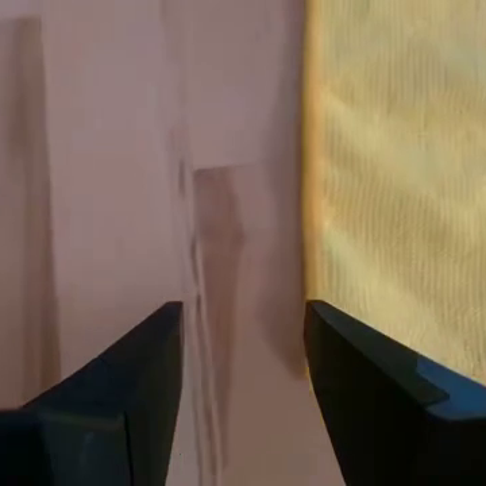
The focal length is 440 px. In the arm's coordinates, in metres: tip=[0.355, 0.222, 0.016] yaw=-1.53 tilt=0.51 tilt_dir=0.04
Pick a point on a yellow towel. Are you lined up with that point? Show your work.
Yellow towel: pixel (469, 92)
Spot straight below the gripper: (242, 318)
Offset right in the image ~ 0.077 m
Offset up in the image ~ 0.074 m
Image right, in the arm's axes = (cos(yaw), sin(yaw)) = (cos(-1.53), sin(-1.53)) = (0.041, -0.999)
Image up, in the arm's axes = (-sin(yaw), cos(yaw)) = (0.999, 0.041)
Move = offset right * image right + offset up * image up = 0.077 * (0.041, -0.999) + 0.074 * (0.999, 0.041) = (0.077, -0.074) m
Goal = tip + move = (0.355, 0.222) + (0.077, -0.074) = (0.432, 0.148) m
Distance to move = sqrt(0.077**2 + (-0.074)**2) = 0.107 m
Lined up (within 0.02 m)? 0.107 >= 0.02, so no
